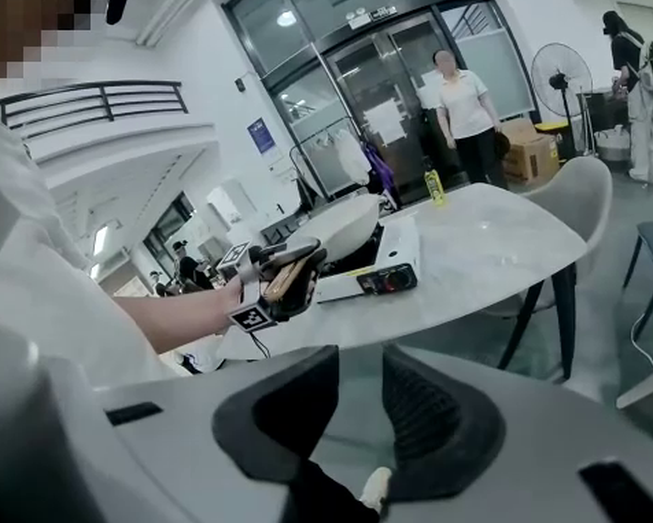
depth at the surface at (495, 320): 90.9 centimeters.
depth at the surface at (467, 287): 37.0 centimeters.
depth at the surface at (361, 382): 109.1 centimeters.
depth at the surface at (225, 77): 233.1 centimeters.
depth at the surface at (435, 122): 217.0 centimeters.
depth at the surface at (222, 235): 342.5 centimeters.
